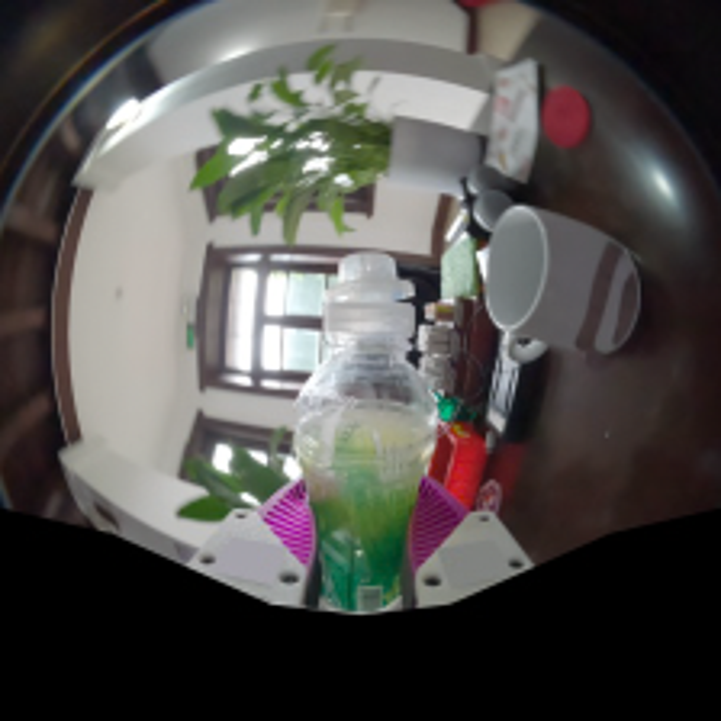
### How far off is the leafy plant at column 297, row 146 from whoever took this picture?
40 cm

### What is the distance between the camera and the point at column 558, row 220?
12 cm

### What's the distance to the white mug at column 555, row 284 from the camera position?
12 cm

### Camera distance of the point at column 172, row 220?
245 cm

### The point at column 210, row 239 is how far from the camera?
305 cm

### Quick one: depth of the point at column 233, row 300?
353 cm

